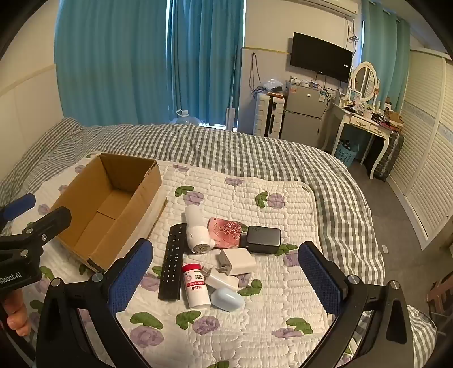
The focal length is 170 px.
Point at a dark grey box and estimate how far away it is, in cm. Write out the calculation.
Pixel: (263, 239)
Edge pixels: (261, 253), (264, 226)
Size in pixels = √((264 - 261)² + (253 - 226)²) = 27 px
Physical size ≈ 5.2 cm
Distance from the camera = focal length × physical size / size in pixels = 170 × 5.2 / 27 = 32.7 cm
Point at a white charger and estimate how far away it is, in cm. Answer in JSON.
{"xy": [237, 261], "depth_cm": 27.6}
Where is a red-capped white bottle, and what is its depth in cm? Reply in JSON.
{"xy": [195, 286], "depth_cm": 24.1}
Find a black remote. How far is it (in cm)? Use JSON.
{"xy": [171, 261], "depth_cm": 26.9}
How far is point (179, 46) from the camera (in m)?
1.586
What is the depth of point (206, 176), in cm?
43.1
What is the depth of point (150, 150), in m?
0.494
